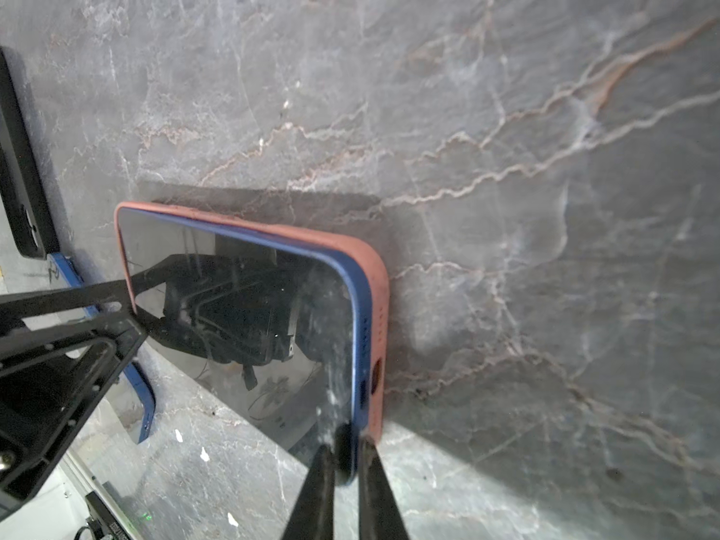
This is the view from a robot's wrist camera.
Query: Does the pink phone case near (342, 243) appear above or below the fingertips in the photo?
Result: above
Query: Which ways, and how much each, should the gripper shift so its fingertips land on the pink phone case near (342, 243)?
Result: right: 0.1 cm; up: 5.4 cm; forward: 2.4 cm
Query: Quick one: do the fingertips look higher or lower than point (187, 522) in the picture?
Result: higher
